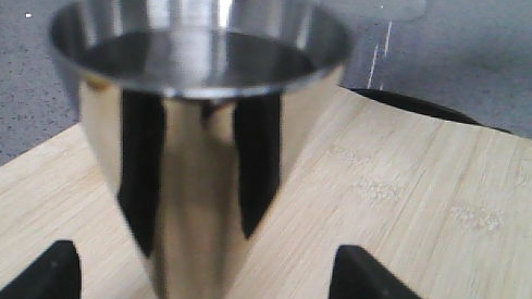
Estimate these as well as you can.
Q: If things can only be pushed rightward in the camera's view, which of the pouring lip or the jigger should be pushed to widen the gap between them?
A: the pouring lip
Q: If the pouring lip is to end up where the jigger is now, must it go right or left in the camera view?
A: left
